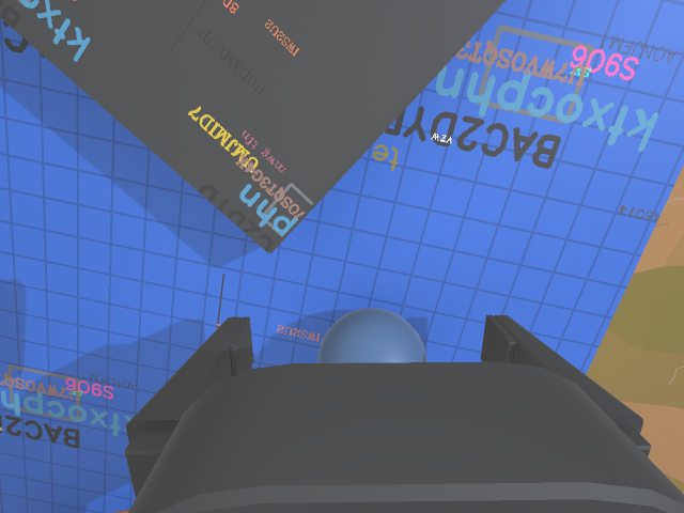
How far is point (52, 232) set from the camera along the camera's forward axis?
14.6 centimetres

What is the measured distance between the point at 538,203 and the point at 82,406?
0.215m

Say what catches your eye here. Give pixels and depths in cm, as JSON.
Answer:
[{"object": "ball", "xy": [371, 339], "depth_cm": 11.9}]

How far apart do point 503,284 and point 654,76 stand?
0.085 meters

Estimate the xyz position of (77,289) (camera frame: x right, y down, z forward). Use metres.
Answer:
(-0.110, 0.014, 0.153)

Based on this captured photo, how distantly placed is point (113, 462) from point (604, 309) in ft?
0.761

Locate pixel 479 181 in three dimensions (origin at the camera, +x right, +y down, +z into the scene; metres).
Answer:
(0.050, -0.028, 0.134)

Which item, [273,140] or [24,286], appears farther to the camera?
[24,286]

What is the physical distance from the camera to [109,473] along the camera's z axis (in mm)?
181

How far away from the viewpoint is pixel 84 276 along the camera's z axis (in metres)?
0.151

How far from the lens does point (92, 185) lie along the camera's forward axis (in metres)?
0.140

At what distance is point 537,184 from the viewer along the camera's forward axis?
0.437 ft

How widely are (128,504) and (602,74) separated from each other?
27.8 centimetres

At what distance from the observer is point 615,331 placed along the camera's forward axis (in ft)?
0.489

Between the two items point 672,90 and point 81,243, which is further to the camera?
point 81,243

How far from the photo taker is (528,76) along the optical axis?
12.3 cm

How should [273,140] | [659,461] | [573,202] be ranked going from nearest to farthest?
1. [273,140]
2. [573,202]
3. [659,461]

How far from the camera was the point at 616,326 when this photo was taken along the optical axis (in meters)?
0.148
